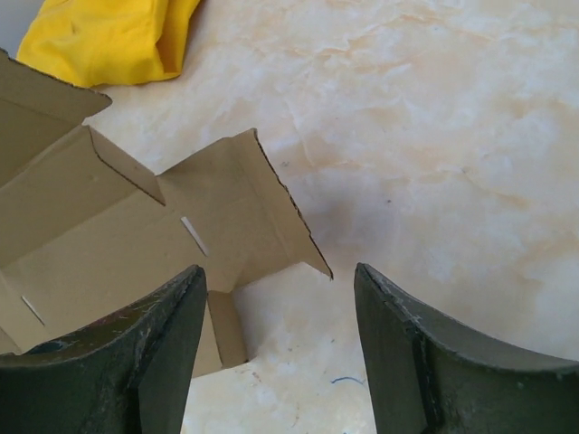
**need distance the surface at 538,153 to the surface at 191,147
(Unit: inches)**
10.5 in.

**Which one is more in the foreground, the surface at 345,367 or the surface at 191,147?**
The surface at 345,367.

**Depth to the surface at 82,407, please. (Unit: inches)**
2.3 in.

**What's the camera's distance to the surface at 538,153 in inches?**
8.3 in.

**How much farther off is the surface at 72,275 than the surface at 554,271 in inches?**
3.8 in.

**What is the distance between the camera and the surface at 35,90 in inches?**
6.6 in.

**Can you estimate how far the surface at 35,90 is from the surface at 554,271 in inches?**
10.0 in.

